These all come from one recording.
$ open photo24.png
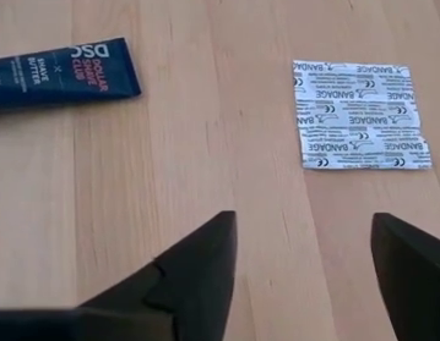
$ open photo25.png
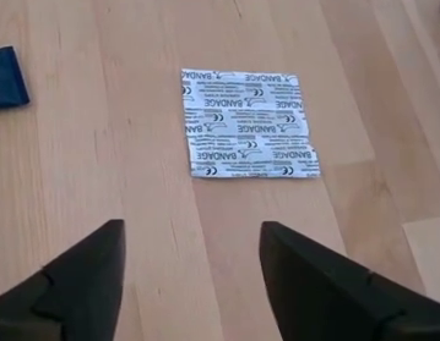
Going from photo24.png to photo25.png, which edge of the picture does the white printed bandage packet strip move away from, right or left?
right
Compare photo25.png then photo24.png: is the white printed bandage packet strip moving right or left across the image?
right
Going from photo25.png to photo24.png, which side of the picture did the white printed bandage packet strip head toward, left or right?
right
